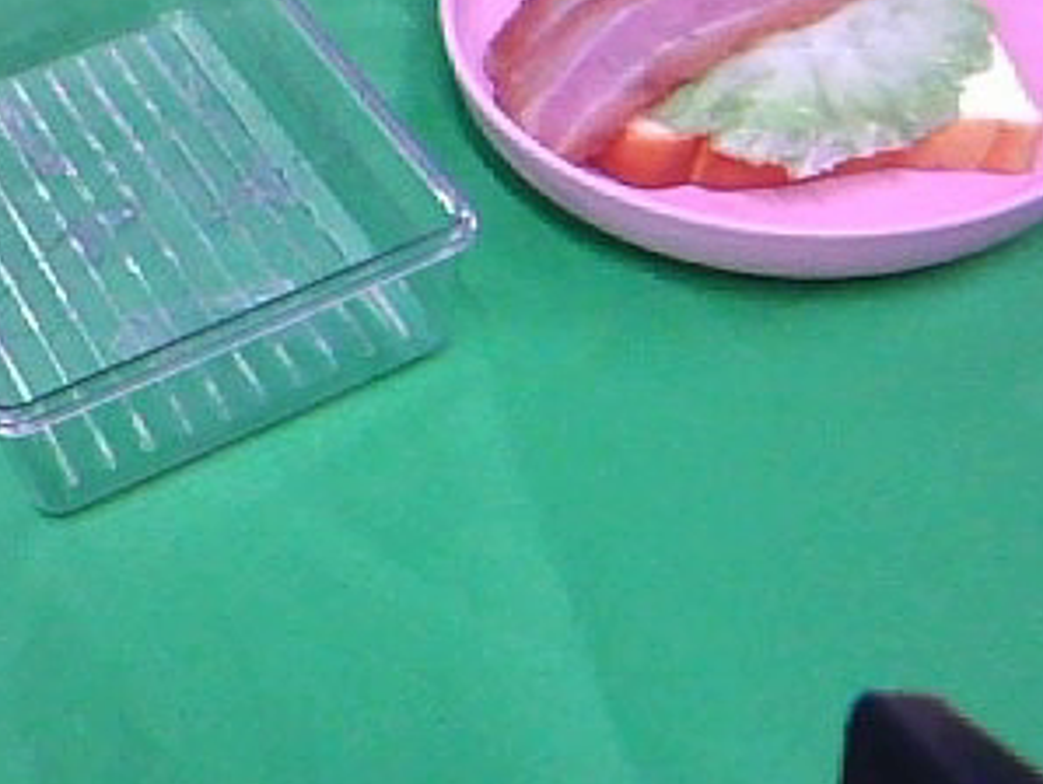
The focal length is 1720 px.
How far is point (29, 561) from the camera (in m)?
0.431
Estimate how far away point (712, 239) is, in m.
0.461
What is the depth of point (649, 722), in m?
0.395
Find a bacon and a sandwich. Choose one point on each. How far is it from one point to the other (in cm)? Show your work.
Bacon: at (670, 1), depth: about 51.1 cm
Sandwich: at (796, 36), depth: about 50.8 cm
Gap in the image plane: about 3.8 cm
Depth gap = 51.1 - 50.8 = 0.3 cm
Total distance = sqrt(gap in the image plane^2 + depth gap^2) = sqrt(3.8^2 + 0.3^2) = 3.8 cm
